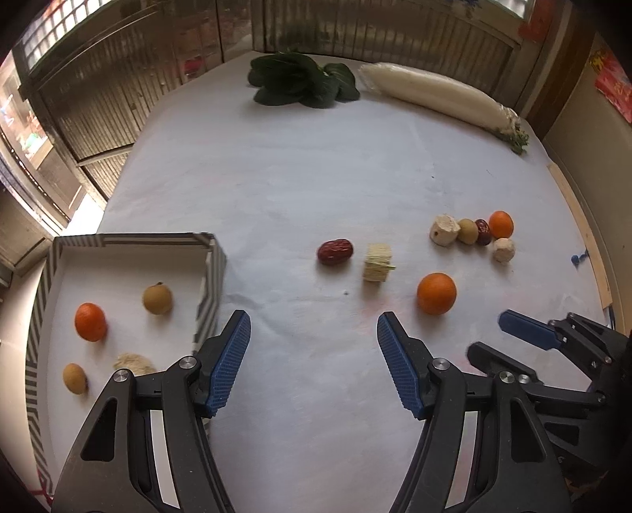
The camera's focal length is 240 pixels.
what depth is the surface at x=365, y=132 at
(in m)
Around 0.275 m
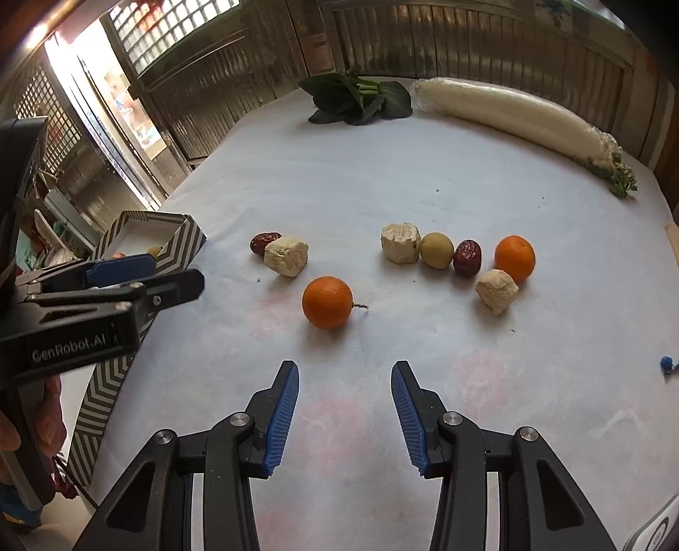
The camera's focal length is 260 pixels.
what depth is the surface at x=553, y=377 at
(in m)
Around 0.117 m
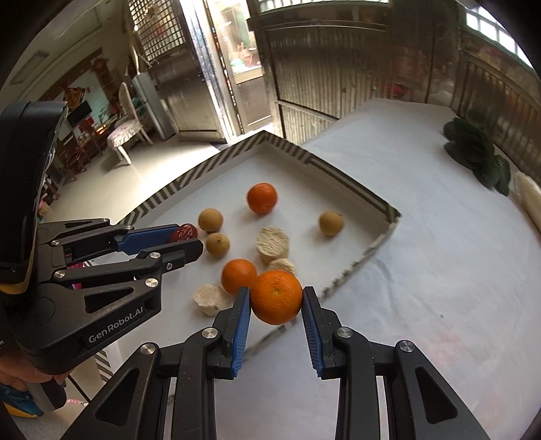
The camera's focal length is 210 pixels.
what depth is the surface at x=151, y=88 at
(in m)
Around 1.584 m
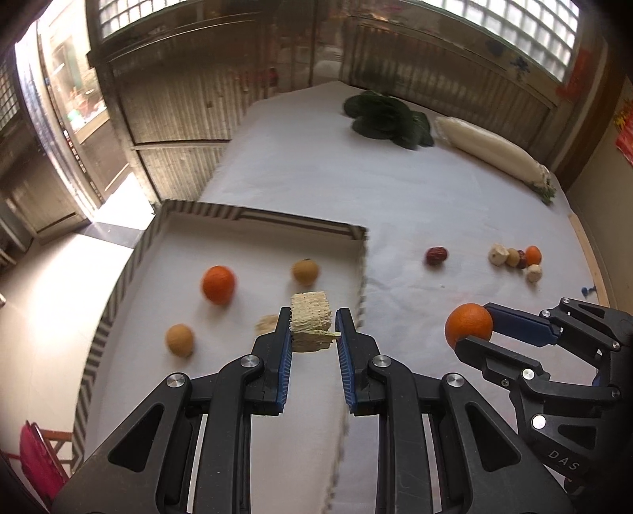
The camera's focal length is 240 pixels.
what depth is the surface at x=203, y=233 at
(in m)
Around 0.248 m
